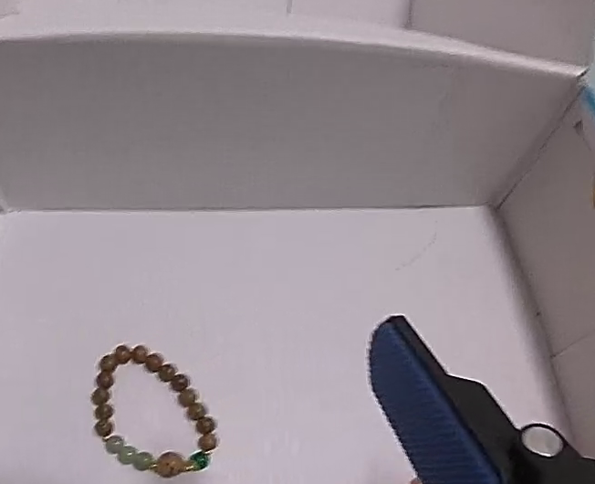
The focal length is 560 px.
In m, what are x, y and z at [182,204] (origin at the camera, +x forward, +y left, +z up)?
(0.304, 0.063, 0.021)

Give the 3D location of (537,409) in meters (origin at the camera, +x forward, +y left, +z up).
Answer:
(0.300, -0.145, -0.098)

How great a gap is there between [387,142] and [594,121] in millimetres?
125

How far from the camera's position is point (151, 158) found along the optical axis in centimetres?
26.8

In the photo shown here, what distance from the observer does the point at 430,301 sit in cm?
32.2

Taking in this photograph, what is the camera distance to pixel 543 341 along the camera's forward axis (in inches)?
12.90

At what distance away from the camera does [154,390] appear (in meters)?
0.253

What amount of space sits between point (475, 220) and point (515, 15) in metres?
0.140

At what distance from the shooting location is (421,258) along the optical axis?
0.336 metres

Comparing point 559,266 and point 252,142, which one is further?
point 559,266

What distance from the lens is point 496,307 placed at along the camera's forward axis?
33.2 centimetres

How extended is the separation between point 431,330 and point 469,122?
0.379ft

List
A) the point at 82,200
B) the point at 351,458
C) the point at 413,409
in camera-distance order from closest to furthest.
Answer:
the point at 413,409, the point at 351,458, the point at 82,200

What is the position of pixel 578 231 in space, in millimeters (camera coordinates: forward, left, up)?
(304, -169, 2)

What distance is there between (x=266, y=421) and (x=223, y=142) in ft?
0.449

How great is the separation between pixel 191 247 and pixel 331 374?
10.1 centimetres

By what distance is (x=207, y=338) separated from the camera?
0.901 feet

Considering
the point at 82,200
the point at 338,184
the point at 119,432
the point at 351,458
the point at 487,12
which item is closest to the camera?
the point at 119,432

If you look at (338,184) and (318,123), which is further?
(338,184)

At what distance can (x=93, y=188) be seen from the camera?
0.276 meters

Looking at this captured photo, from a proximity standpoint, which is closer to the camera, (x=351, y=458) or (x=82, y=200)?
(x=351, y=458)

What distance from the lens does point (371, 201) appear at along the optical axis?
0.340 meters

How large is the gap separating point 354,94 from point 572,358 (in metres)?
0.204
